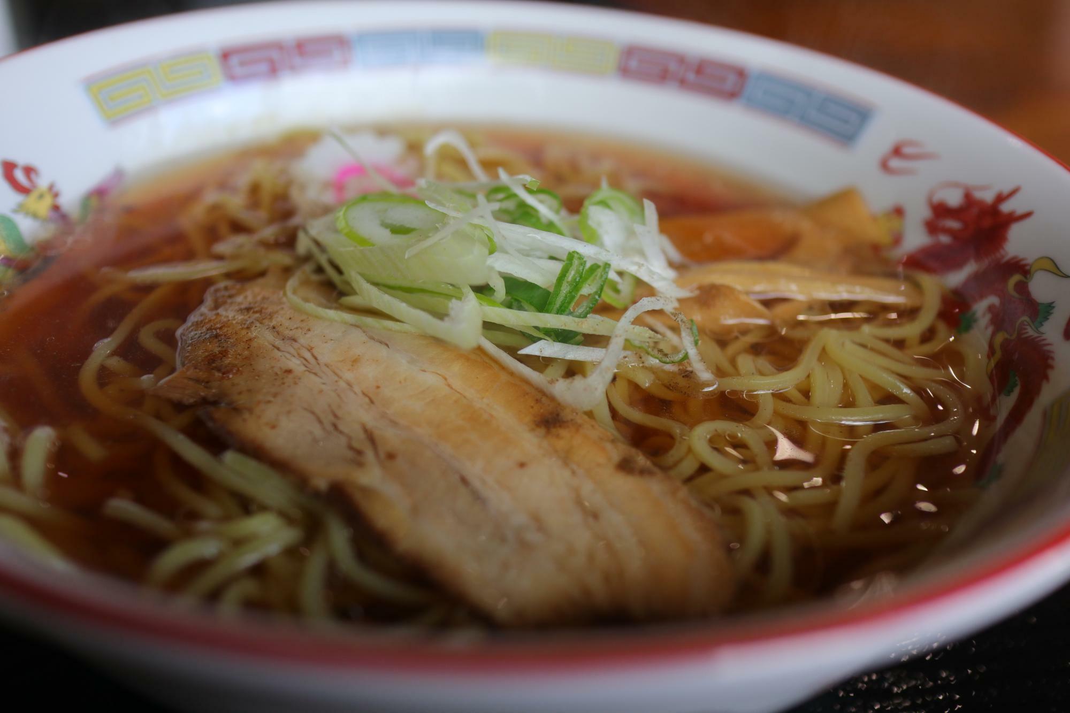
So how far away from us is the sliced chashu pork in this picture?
132 mm
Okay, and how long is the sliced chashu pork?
90 mm
